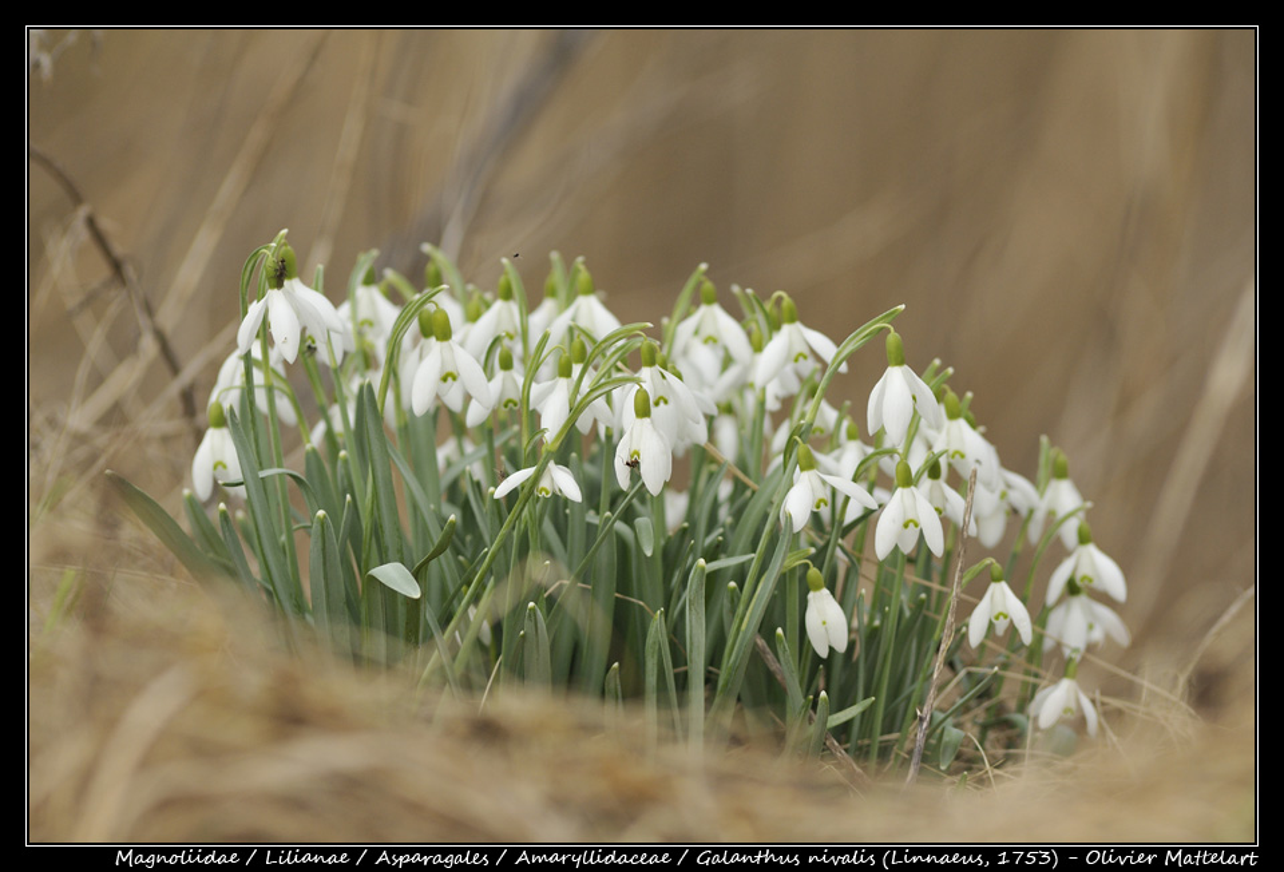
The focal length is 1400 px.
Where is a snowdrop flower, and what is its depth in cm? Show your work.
Position in the image: (899, 397)
Edge pixels: (895, 331), (902, 443)
Size in pixels = sqrt((902 - 895)**2 + (443 - 331)**2) = 112 px
Actual size ~ 2.6 cm
Depth = focal length * actual size / size in pixels = 1400 * 2.6 / 112 = 32.5 cm
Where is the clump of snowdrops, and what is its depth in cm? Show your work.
Position in the image: (642, 512)
Edge pixels: (209, 416), (1116, 617)
Size in pixels = sqrt((1116 - 209)**2 + (617 - 416)**2) = 929 px
Actual size ~ 23.1 cm
Depth = focal length * actual size / size in pixels = 1400 * 23.1 / 929 = 34.8 cm
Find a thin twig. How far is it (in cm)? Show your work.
Position in the image: (943, 635)
Edge pixels: (908, 785), (975, 467)
Size in pixels = sqrt((975 - 908)**2 + (785 - 467)**2) = 325 px
Actual size ~ 7.3 cm
Depth = focal length * actual size / size in pixels = 1400 * 7.3 / 325 = 31.4 cm
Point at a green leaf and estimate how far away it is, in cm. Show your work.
Position in the image: (696, 651)
Edge pixels: (696, 561), (696, 746)
Size in pixels = 746 - 561 = 185 px
Actual size ~ 4.2 cm
Depth = focal length * actual size / size in pixels = 1400 * 4.2 / 185 = 31.8 cm
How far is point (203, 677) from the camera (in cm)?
28.9
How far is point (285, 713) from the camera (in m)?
0.293
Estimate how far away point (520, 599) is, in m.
0.324
